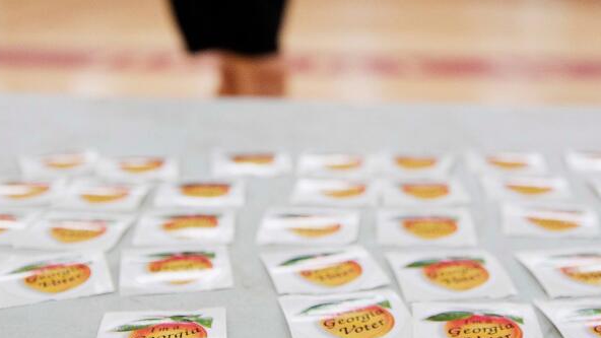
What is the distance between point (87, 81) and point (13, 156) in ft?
7.53

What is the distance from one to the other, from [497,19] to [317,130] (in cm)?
418

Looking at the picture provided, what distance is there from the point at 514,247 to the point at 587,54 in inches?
129

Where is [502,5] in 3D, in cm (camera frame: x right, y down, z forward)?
(141, -114, 561)

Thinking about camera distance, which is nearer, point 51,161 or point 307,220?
point 307,220

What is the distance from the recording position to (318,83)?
9.74 feet

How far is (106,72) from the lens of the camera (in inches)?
126

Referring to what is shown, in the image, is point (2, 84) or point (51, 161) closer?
point (51, 161)

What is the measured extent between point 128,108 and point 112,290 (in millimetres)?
534

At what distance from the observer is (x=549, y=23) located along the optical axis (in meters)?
4.63

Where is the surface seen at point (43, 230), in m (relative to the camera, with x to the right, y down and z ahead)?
(-0.19, 0.05, 0.60)

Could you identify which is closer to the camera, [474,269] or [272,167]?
[474,269]

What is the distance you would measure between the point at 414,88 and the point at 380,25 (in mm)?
1789

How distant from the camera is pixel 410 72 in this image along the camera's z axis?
126 inches

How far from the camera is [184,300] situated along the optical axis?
1.65 feet

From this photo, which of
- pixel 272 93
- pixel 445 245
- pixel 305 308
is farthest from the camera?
pixel 272 93

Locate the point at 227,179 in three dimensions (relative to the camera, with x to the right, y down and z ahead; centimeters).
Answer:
(-7, 1, 74)

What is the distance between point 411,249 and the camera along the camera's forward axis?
0.58 meters

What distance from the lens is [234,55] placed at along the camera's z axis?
158cm

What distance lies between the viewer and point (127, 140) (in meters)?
0.87

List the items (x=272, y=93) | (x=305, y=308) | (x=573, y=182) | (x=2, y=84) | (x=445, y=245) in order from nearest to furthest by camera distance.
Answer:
(x=305, y=308)
(x=445, y=245)
(x=573, y=182)
(x=272, y=93)
(x=2, y=84)

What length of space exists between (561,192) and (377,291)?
0.25 metres

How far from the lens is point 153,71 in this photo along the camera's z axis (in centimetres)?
322
